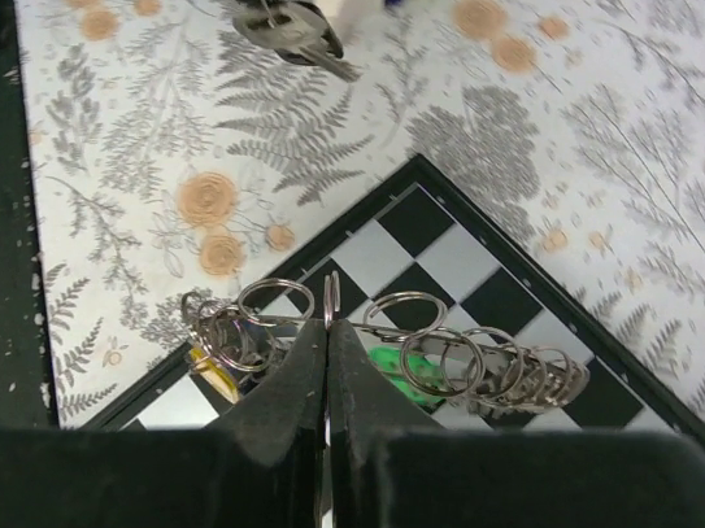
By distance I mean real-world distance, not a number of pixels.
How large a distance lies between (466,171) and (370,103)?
0.08 meters

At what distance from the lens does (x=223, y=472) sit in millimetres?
33

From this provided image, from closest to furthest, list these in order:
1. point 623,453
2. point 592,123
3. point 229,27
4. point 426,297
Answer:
point 623,453, point 426,297, point 592,123, point 229,27

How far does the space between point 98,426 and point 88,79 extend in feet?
0.82

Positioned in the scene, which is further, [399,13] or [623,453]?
[399,13]

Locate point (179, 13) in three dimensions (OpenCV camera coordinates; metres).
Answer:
(-0.132, -0.190, 0.420)

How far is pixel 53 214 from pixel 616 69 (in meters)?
0.40

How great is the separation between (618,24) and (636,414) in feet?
0.92

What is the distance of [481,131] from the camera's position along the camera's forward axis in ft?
1.26

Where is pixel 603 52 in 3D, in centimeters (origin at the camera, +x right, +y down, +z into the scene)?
(17.8, -15.1, 40.5)

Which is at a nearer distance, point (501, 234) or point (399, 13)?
point (501, 234)

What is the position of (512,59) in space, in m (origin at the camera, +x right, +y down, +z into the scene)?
(0.113, -0.146, 0.403)

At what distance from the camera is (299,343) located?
0.12m

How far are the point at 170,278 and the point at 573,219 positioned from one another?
26.0cm

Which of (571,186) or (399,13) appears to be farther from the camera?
(399,13)

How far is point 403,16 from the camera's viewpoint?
1.365 ft

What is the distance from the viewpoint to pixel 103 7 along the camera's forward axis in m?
0.42

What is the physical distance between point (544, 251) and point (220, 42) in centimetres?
27.4

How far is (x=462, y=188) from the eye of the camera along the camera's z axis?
1.219 ft

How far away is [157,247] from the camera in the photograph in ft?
1.18

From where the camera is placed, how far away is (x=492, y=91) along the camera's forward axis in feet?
1.29

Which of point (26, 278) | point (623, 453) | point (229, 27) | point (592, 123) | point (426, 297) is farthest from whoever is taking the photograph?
point (229, 27)

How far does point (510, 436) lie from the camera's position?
34 mm
